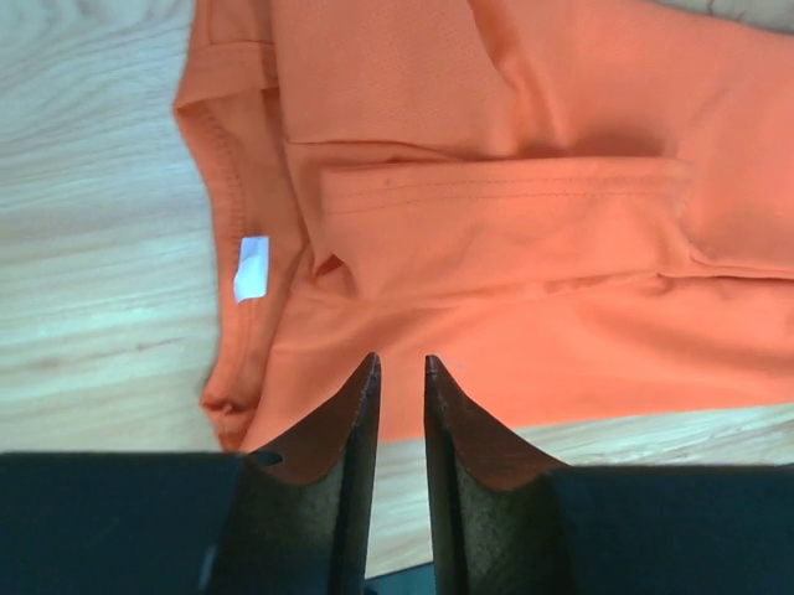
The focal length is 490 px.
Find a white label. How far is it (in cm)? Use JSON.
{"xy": [254, 248], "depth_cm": 19.0}
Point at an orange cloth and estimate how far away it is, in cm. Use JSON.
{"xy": [536, 192], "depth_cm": 18.3}
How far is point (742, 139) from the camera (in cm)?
21.4
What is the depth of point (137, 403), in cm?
22.7
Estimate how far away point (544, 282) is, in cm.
20.9
